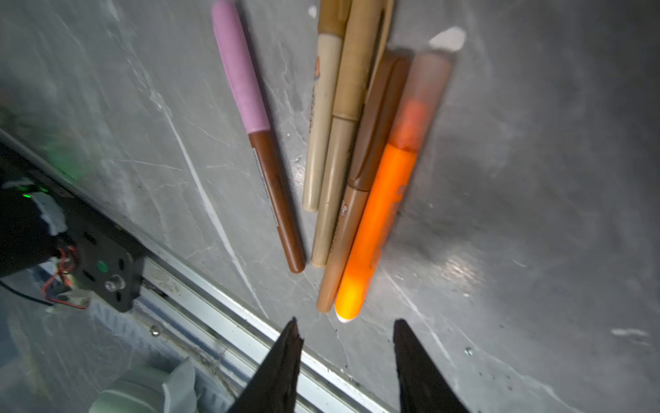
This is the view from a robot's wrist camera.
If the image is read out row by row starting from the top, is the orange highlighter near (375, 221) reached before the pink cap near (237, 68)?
No
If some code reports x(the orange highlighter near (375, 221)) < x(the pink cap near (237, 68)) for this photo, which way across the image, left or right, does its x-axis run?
Left
